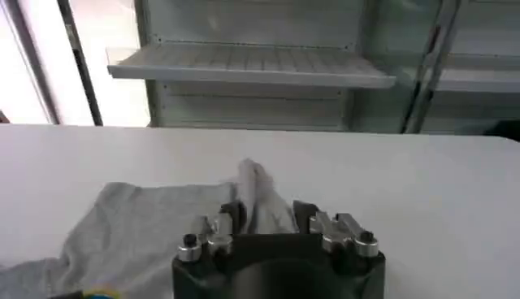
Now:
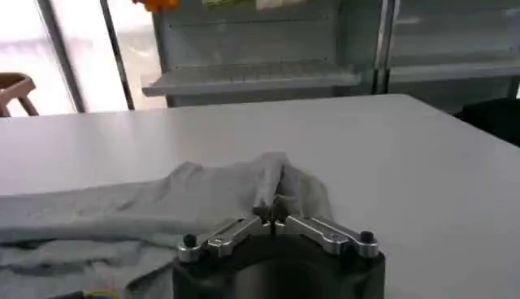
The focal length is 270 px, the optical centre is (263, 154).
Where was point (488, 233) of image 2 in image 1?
out of view
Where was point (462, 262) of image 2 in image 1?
out of view
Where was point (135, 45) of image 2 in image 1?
out of view
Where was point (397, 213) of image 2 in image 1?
out of view
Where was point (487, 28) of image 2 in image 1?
out of view
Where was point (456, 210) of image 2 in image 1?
out of view
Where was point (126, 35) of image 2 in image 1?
out of view
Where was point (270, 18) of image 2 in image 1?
out of view
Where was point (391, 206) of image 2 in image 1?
out of view
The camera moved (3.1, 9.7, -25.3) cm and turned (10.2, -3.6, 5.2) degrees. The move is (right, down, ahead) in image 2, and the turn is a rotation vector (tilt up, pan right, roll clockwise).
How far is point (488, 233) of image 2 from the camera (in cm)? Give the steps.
Match in image 1: out of view, so can't triangulate
Depth ~ 21.8 cm
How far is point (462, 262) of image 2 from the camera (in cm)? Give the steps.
Match in image 1: out of view, so can't triangulate
Depth ~ 19.5 cm
